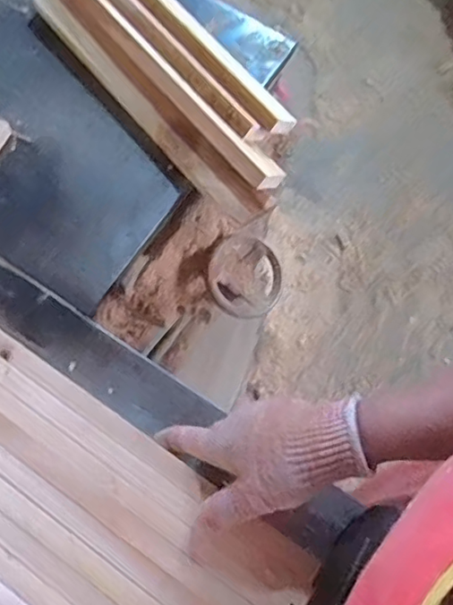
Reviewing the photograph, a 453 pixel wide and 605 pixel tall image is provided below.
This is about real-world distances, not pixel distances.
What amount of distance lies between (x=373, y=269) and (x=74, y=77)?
1.107 meters

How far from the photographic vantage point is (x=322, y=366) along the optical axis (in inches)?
58.47

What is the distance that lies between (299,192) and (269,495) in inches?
52.06

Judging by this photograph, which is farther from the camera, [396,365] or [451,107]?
[451,107]

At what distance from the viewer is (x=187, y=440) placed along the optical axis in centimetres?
47.7

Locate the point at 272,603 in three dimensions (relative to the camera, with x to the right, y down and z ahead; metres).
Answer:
(0.034, 0.231, 0.450)

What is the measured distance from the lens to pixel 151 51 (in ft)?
2.044

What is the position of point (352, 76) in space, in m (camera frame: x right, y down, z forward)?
(0.400, -0.724, 1.814)

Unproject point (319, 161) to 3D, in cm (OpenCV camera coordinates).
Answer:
(27.5, -42.4, 170.4)

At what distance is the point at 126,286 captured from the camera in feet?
2.062

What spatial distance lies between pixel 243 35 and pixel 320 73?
47.52 inches

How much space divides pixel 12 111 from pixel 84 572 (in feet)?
1.605

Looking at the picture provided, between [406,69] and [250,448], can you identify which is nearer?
[250,448]

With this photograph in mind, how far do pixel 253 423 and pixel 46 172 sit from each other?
14.08 inches

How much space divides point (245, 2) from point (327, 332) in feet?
4.093

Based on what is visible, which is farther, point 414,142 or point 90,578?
point 414,142

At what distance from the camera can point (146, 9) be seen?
64.6cm

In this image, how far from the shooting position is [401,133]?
178.6cm

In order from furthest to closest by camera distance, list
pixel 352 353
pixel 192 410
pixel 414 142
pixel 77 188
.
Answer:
pixel 414 142 > pixel 352 353 > pixel 77 188 > pixel 192 410

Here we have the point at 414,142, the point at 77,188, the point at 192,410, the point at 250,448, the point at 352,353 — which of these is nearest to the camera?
the point at 250,448

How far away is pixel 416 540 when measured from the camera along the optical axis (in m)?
0.269

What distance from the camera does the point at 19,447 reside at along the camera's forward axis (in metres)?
0.467

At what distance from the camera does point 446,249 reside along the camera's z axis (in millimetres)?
1611
